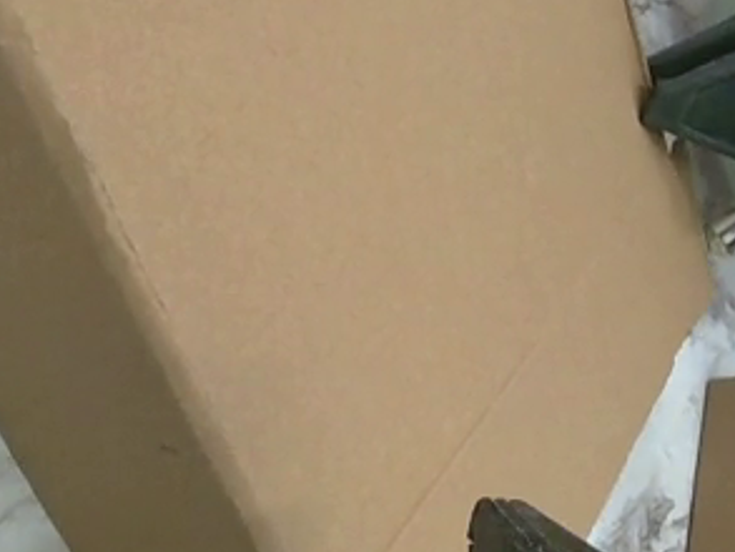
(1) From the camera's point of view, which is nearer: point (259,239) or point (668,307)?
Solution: The nearer to the camera, of point (259,239) and point (668,307), is point (259,239).
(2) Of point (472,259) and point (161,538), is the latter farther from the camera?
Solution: no
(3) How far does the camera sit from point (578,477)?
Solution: The estimated depth of point (578,477) from the camera is 283mm.
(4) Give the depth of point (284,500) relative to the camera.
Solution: The distance from the camera to point (284,500) comes out to 179mm.
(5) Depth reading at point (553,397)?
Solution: Relative to the camera, point (553,397) sits at a depth of 276mm.
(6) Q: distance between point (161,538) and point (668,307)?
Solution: Between point (161,538) and point (668,307), the distance is 233mm.
